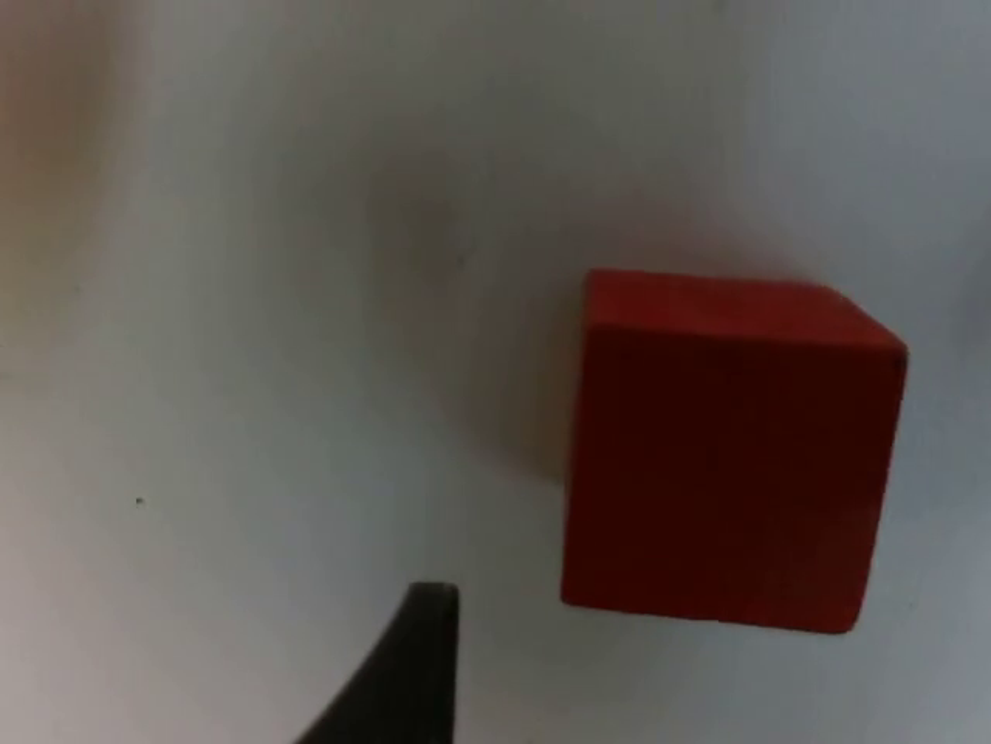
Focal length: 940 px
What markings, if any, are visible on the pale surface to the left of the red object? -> A few tiny dark specks are visible on the pale surface.
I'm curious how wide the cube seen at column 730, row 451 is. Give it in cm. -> Approximately 5.0 cm.
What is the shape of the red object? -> The red object is shaped like a cube.
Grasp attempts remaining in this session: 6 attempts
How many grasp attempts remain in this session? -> 6 attempts
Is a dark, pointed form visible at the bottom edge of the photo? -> Yes, a dark, pointed form is visible at the bottom edge.
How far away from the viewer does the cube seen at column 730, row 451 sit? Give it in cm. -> Close to 15.3 cm.
